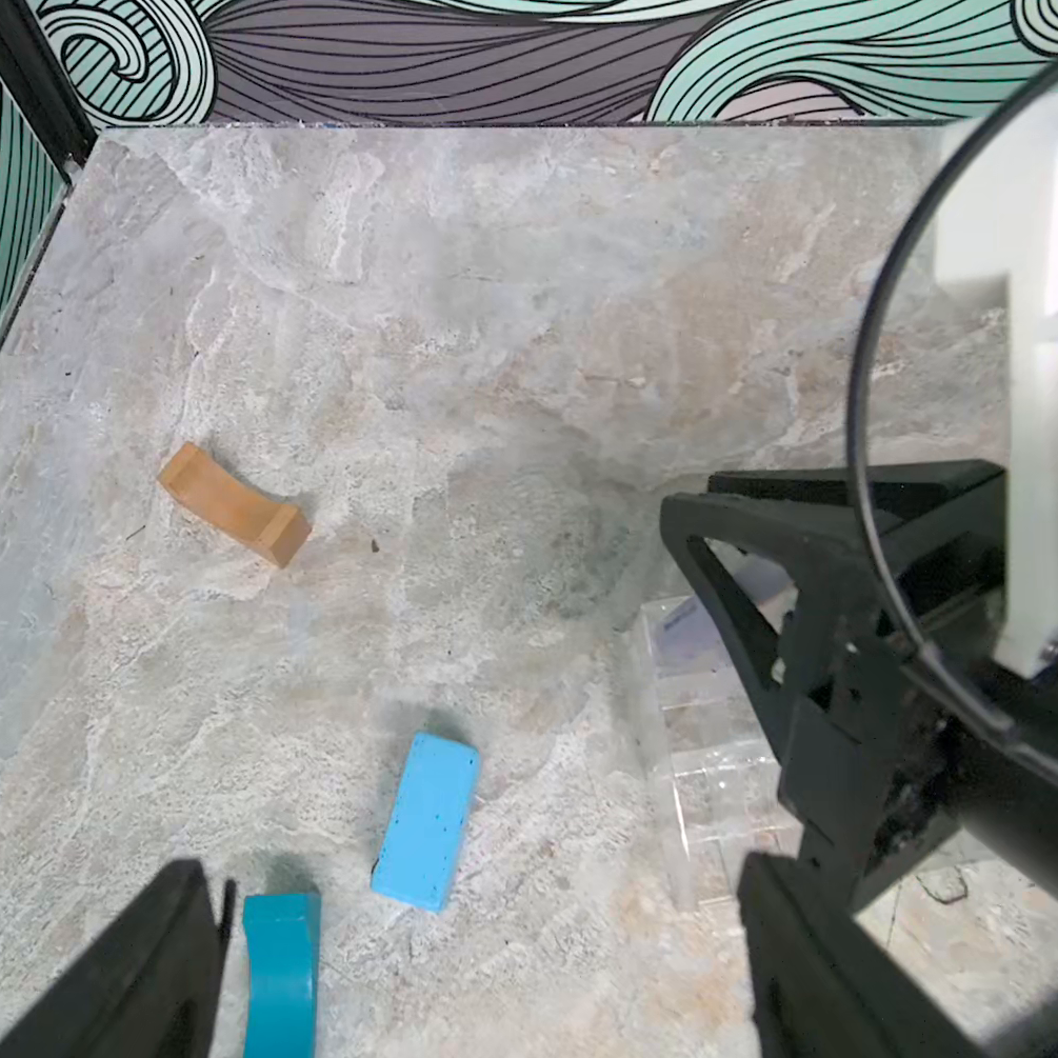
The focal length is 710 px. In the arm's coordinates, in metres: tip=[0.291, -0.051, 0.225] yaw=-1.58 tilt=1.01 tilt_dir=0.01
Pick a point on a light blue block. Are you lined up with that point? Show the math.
Light blue block: at (426, 822)
Spot straight below the gripper: (501, 926)
Error right in the image ≈ -0.027 m
Error up in the image ≈ 0.032 m
Image right, in the arm's axes = (cos(yaw), sin(yaw)) = (cos(-1.58), sin(-1.58)) = (-0.009, -1.000)
Image up, in the arm's axes = (-sin(yaw), cos(yaw)) = (1.000, -0.009)
Move = error right * image right + error up * image up = -0.027 * (-0.009, -1.000) + 0.032 * (1.000, -0.009) = (0.032, 0.027) m
Goal = tip + move = (0.291, -0.051) + (0.032, 0.027) = (0.323, -0.024) m
Distance to move = sqrt(0.032^2 + 0.027^2) = 0.042 m
Lined up (within 0.02 m)? 0.042 >= 0.02, so no
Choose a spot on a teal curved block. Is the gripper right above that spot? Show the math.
Teal curved block: at (280, 997)
Spot straight below the gripper: (501, 926)
Error right in the image ≈ -0.083 m
Error up in the image ≈ -0.022 m
Image right, in the arm's axes = (cos(yaw), sin(yaw)) = (cos(-1.58), sin(-1.58)) = (-0.009, -1.000)
Image up, in the arm's axes = (-sin(yaw), cos(yaw)) = (1.000, -0.009)
Move = error right * image right + error up * image up = -0.083 * (-0.009, -1.000) + (-0.022) * (1.000, -0.009) = (-0.021, 0.083) m
Goal = tip + move = (0.291, -0.051) + (-0.021, 0.083) = (0.270, 0.032) m
Distance to move = sqrt((-0.021)^2 + 0.083^2) = 0.086 m
Lined up (within 0.02 m)? 0.086 >= 0.02, so no
